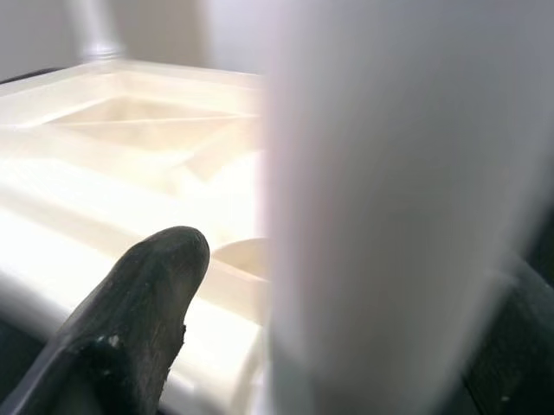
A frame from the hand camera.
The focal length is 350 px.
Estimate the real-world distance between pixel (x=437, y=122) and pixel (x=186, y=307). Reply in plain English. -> That's roughly 6.7 cm.
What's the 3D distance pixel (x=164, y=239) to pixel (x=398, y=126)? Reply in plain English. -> About 6.0 cm.
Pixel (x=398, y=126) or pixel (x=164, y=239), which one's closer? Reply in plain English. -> Pretty sure it's pixel (x=398, y=126).
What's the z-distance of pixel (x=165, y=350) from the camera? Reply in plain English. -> Approximately 7.0 cm.
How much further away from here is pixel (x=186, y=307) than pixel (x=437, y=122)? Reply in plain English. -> 4.1 cm more distance.
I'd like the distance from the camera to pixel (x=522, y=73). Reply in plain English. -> Looks like 3.9 cm.
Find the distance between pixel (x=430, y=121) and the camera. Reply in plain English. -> Close to 4.2 cm.
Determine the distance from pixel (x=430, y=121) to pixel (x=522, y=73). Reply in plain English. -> Roughly 1.0 cm in a straight line.
